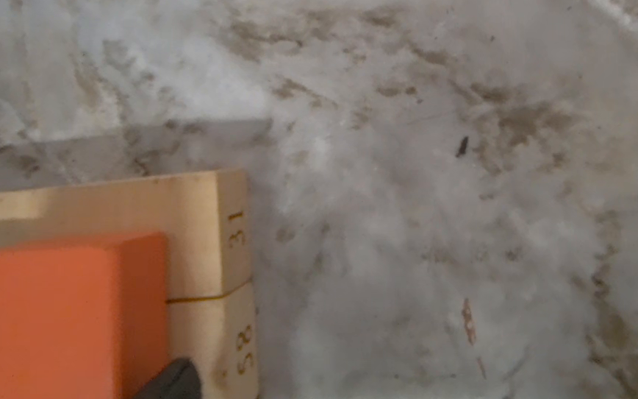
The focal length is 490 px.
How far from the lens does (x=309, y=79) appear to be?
0.403 ft

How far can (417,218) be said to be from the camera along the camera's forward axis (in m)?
0.12

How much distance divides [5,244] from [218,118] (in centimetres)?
4.9

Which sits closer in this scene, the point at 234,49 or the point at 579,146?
the point at 579,146

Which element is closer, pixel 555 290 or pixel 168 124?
pixel 555 290

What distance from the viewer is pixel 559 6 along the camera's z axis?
0.10m

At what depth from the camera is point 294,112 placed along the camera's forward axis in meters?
0.12

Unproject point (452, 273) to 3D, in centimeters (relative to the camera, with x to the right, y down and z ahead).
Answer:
(3.1, 1.6, 11.7)

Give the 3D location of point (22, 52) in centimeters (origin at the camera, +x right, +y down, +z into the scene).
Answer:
(-7.3, -3.7, 14.4)

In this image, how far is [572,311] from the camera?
0.11 metres

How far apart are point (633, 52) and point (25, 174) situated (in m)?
0.15

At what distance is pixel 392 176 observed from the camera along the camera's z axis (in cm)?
11.9

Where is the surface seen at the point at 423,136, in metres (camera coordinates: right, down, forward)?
(0.025, -0.014, 0.116)

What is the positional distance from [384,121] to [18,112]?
0.09 m

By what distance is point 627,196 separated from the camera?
103 mm

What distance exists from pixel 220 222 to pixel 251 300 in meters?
0.02

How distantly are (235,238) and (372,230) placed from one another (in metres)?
0.03

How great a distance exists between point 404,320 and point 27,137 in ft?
0.34

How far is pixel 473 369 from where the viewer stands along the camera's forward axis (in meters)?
0.12

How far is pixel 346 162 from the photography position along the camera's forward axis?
0.12 metres

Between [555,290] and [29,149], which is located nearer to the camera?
[555,290]
